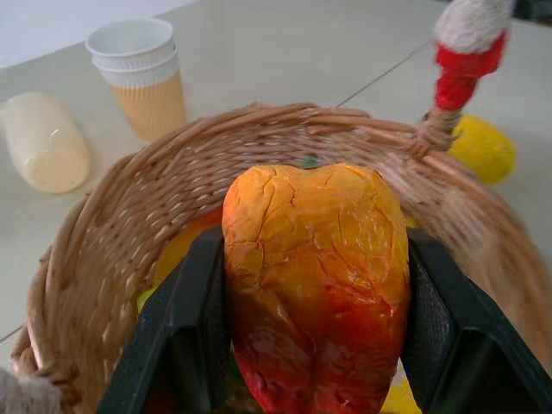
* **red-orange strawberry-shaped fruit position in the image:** <315, 266>
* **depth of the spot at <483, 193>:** 15.4 cm
